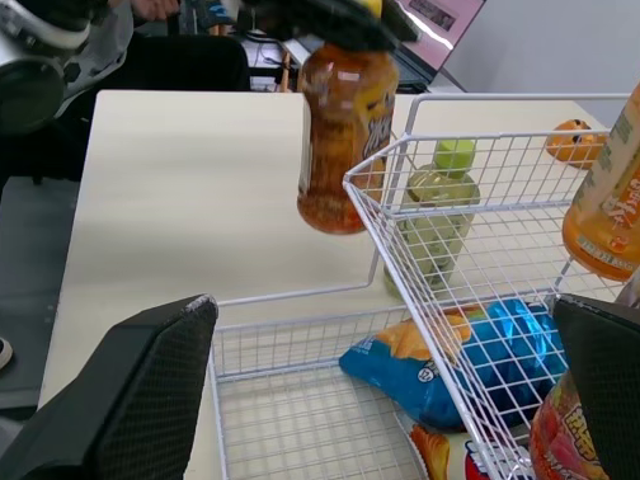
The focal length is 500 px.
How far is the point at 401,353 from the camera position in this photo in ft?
1.01

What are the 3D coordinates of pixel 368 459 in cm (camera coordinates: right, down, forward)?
(3.3, 14.7, 32.5)

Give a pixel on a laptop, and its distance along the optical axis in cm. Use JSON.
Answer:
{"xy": [431, 3], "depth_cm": 115.2}

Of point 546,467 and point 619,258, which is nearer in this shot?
point 546,467

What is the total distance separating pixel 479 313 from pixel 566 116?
0.61 meters

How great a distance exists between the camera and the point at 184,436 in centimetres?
8.3

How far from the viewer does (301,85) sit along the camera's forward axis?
31.1 cm

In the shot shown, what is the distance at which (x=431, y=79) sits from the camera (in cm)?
111.5

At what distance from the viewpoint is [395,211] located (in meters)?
0.30

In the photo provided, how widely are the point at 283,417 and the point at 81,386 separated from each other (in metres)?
0.30

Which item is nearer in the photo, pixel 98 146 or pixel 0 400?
pixel 98 146

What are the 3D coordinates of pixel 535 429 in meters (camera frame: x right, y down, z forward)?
(0.081, 0.072, 0.180)

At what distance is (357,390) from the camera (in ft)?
1.20

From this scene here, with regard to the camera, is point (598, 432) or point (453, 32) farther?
point (453, 32)

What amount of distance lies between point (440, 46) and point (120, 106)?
746mm

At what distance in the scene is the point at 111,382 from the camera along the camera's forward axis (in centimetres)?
6.6

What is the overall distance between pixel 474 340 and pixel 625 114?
0.477ft

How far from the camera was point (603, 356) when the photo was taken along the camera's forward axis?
81mm
